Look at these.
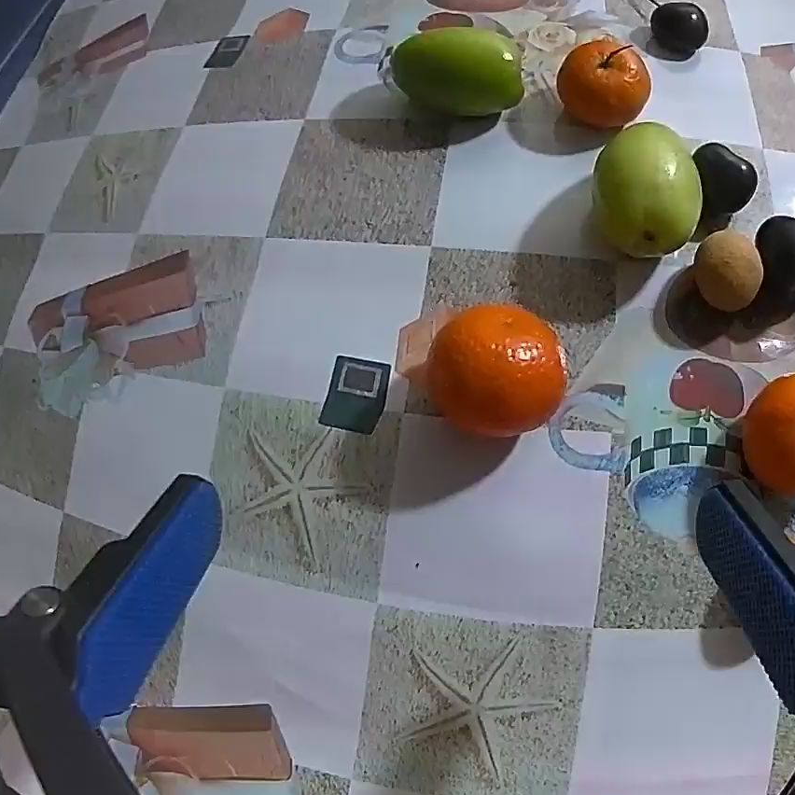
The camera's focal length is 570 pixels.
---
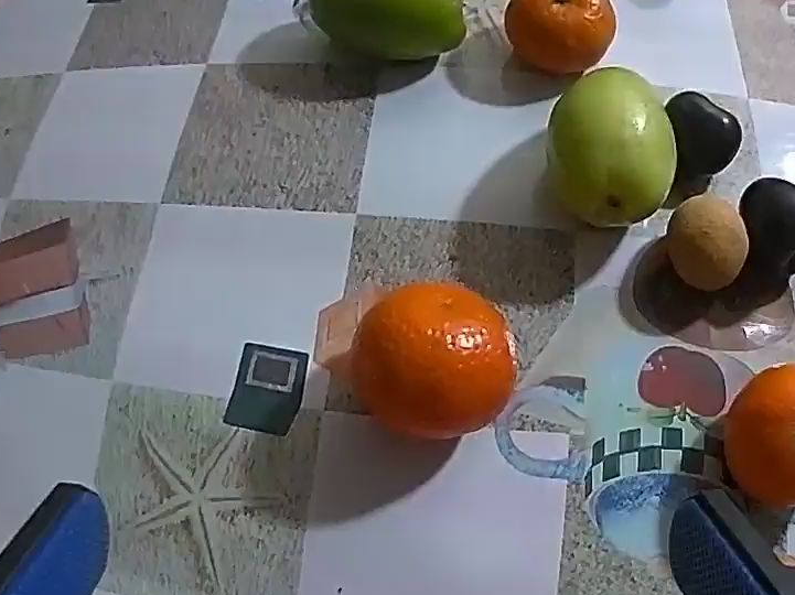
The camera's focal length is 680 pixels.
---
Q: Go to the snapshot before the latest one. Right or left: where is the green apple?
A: Right
